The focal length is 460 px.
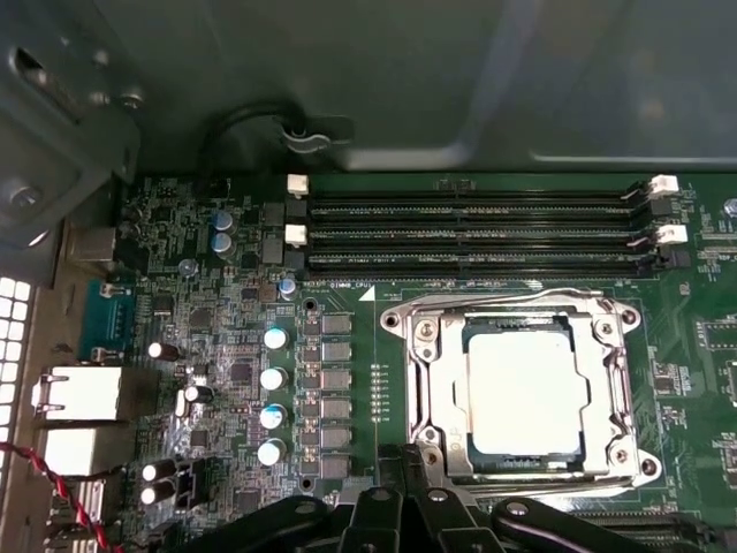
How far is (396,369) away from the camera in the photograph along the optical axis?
0.175 meters

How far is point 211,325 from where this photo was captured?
17.9 cm

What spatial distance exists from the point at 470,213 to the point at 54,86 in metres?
0.143

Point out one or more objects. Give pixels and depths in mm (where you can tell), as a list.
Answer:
- thin wire locking lever [519,297]
- cpu cover [610,381]: 169 mm

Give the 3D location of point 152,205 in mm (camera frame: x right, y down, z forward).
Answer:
(-90, -32, 191)

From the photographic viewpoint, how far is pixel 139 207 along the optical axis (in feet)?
0.624

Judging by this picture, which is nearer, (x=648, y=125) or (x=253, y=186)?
(x=648, y=125)

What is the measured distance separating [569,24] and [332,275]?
0.112m

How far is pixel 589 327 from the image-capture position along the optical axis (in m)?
0.173

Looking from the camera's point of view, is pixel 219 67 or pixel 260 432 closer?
pixel 219 67

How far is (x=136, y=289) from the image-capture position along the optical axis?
0.597 feet

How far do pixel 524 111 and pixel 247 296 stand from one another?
0.123m

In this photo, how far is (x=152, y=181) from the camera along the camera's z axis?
0.634 feet

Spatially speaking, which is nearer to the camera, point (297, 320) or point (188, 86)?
point (188, 86)

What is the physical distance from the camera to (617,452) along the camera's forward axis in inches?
6.47

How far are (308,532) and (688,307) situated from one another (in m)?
0.170

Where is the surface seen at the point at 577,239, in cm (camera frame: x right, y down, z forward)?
(8.5, -1.8, 18.4)

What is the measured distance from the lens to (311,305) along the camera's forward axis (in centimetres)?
18.0
